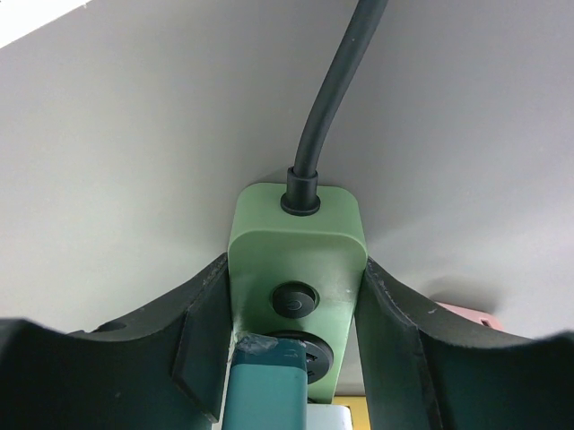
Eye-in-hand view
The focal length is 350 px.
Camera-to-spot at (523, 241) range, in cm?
15.0 cm
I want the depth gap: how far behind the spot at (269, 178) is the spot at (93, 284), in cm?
2.7 cm
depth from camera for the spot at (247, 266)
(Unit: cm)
11.1 cm
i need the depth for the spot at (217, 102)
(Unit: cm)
11.3 cm
